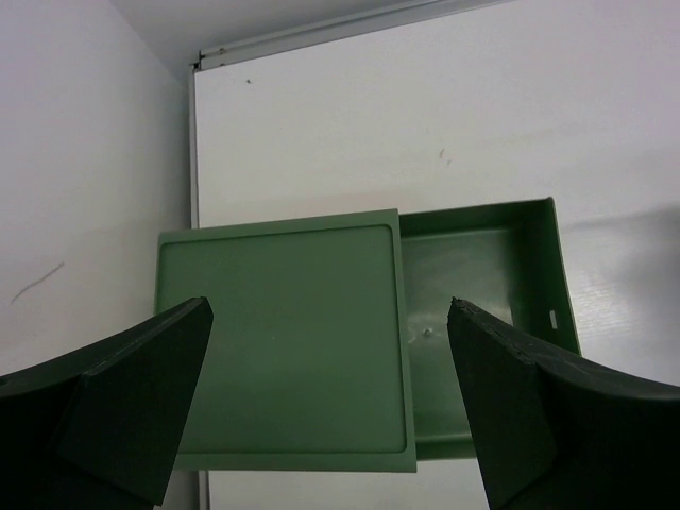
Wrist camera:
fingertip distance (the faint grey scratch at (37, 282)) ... 40.7 cm
